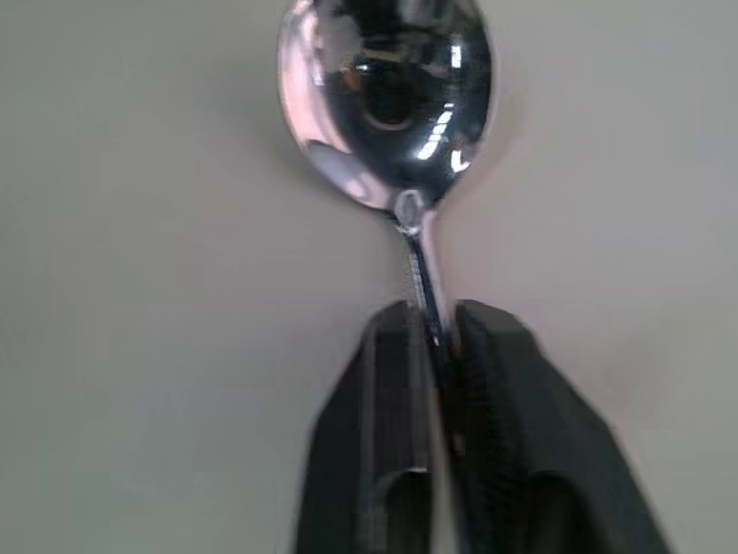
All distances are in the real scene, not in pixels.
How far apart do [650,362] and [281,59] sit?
0.092 metres

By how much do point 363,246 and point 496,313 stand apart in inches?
1.30

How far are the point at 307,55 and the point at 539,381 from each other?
76 mm

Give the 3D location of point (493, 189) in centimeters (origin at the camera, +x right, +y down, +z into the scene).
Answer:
(2.7, -1.9, 11.3)

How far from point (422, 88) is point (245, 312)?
0.057m

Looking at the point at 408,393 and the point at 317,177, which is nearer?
the point at 408,393

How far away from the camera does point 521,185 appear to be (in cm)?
11.4

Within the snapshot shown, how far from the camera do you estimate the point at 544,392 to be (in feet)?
0.224

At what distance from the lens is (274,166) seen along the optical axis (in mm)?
112

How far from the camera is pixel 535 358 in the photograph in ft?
0.242

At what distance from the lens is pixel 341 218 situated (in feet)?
0.361

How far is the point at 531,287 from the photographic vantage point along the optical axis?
105 millimetres

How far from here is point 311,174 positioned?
0.113 meters

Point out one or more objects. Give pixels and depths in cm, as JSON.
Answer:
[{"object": "bowl", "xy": [386, 87], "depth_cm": 10.4}]

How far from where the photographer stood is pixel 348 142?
10.5cm

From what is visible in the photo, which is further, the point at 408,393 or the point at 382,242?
the point at 382,242

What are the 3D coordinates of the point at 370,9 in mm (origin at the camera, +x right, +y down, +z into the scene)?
(0, -53, 102)
